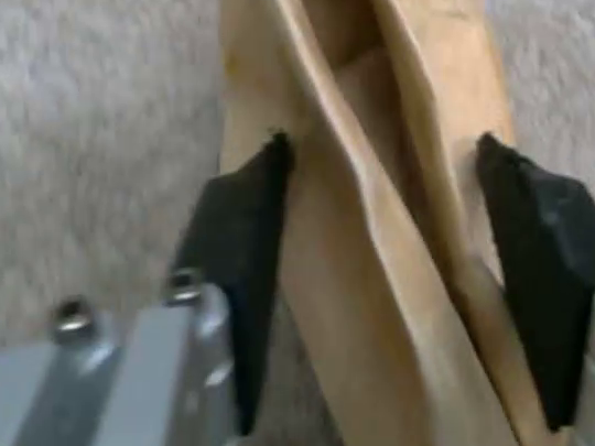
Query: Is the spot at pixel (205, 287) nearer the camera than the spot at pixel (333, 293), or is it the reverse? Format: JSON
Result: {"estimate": "spot at pixel (205, 287)"}
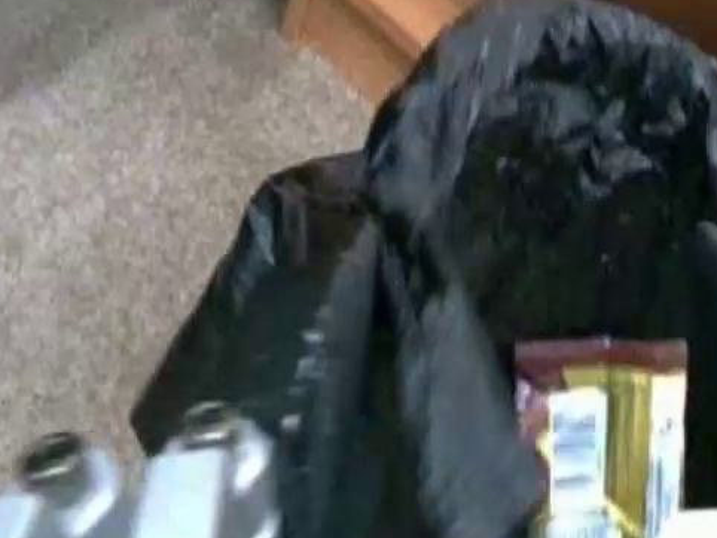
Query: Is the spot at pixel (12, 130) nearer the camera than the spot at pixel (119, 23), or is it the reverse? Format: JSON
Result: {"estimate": "spot at pixel (12, 130)"}
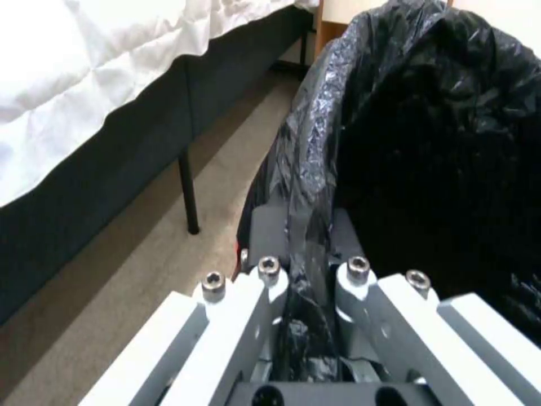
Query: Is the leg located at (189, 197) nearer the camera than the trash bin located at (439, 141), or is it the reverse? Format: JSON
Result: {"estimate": "trash bin"}
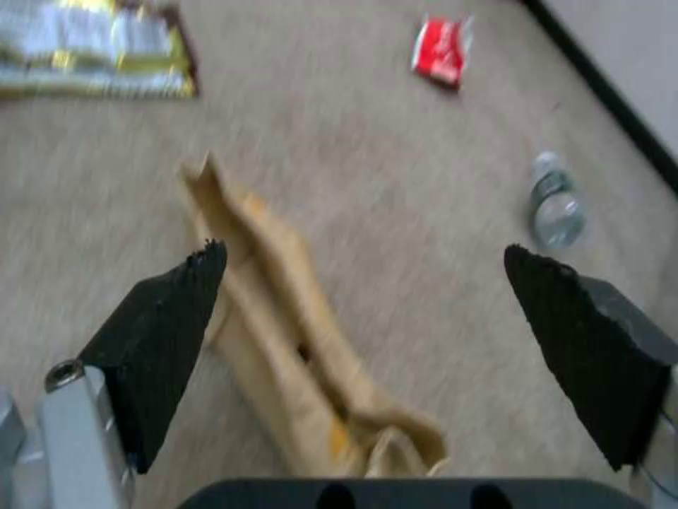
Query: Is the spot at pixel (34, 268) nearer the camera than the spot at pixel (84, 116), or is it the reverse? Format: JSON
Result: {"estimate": "spot at pixel (34, 268)"}
